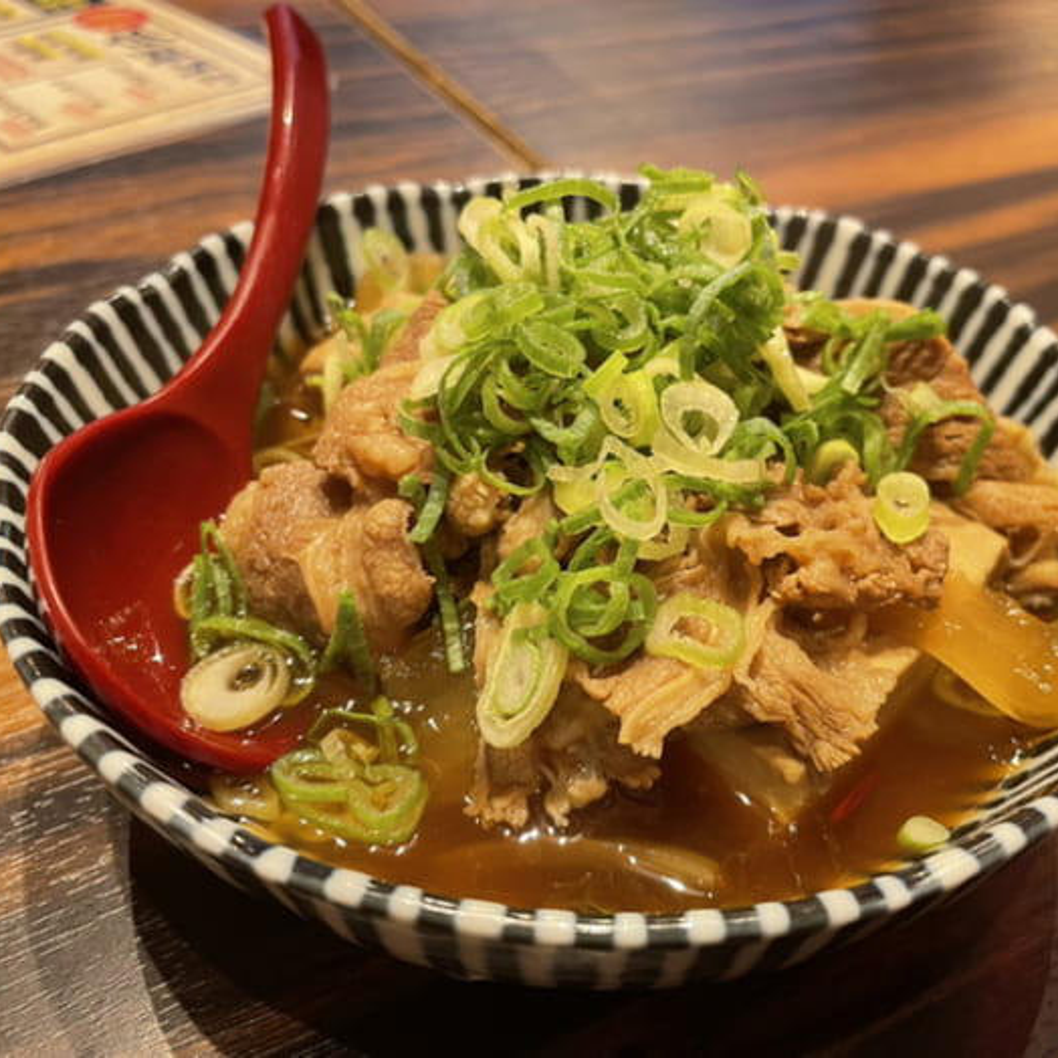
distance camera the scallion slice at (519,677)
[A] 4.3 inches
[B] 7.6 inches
[B]
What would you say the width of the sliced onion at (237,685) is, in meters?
0.012 meters
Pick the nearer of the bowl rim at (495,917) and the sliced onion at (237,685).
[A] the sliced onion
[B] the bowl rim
[B]
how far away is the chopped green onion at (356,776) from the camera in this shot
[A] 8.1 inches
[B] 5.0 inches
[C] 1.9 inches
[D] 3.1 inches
[A]
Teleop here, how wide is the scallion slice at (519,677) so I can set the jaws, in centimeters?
1.0 centimeters
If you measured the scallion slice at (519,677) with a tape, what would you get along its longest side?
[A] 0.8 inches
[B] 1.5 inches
[A]
